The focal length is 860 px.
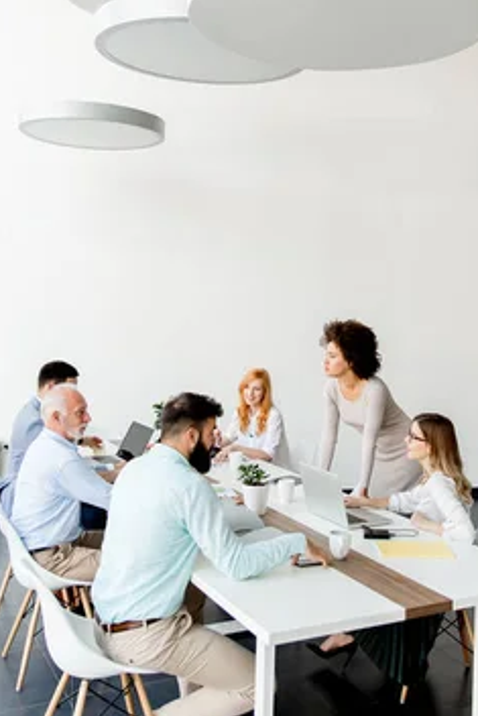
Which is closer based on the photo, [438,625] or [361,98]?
[438,625]

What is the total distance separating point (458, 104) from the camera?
25.0 feet

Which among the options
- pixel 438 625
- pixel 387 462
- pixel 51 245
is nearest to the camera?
pixel 438 625

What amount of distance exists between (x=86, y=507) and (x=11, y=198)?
10.5 feet

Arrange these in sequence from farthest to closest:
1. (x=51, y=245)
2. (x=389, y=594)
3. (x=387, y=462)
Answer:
(x=51, y=245)
(x=387, y=462)
(x=389, y=594)

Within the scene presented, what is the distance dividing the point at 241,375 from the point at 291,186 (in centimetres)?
171

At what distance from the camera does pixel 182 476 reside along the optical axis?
2.94 m

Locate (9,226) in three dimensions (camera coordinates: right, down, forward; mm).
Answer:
(-1834, -1059, 6949)

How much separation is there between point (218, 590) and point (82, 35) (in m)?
5.39

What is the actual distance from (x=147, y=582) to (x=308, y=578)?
56 cm

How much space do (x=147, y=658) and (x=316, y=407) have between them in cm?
466

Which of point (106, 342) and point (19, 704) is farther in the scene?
point (106, 342)

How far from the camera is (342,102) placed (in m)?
7.43

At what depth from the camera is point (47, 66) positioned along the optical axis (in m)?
6.93

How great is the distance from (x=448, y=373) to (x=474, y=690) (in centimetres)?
478

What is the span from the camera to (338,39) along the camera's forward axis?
2.76 m

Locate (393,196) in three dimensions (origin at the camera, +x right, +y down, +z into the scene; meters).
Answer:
(1.40, -1.46, 7.59)

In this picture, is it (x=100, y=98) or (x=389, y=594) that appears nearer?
(x=389, y=594)

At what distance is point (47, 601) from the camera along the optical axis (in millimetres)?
2926

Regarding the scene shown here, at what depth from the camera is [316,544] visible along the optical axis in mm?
3367

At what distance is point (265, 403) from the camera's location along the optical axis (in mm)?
5351

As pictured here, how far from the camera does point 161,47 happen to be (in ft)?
12.0

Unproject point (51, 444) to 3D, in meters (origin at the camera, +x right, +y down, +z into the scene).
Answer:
(-0.80, 0.37, 3.83)
